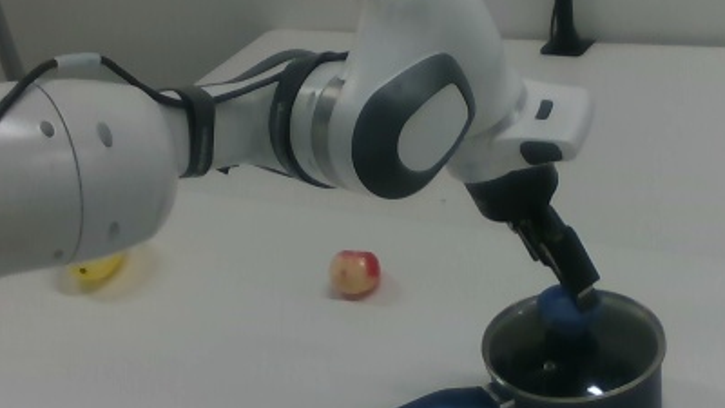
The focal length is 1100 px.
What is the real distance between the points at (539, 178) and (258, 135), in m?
0.231
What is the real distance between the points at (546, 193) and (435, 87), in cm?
17.7
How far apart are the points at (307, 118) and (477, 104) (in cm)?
13.1
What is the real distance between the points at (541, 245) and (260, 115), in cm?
27.0
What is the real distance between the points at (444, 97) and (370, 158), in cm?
7.0
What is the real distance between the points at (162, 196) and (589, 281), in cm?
40.6
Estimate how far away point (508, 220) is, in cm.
91.5
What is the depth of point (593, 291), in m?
0.953
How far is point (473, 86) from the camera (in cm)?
81.9
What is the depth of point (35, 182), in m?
0.593
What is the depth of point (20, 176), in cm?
58.8
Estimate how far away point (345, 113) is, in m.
0.767
